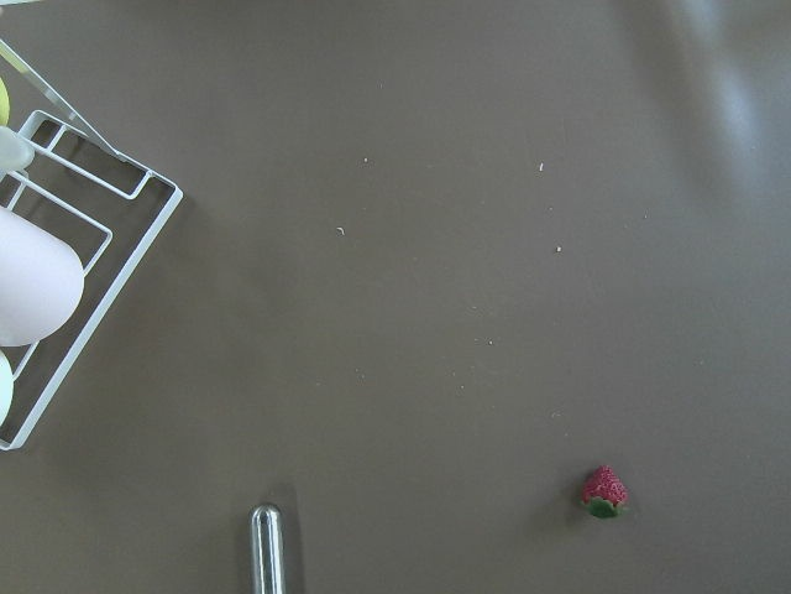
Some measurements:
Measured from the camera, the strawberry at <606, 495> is 42 centimetres away.
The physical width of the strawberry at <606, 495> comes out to 3 centimetres.
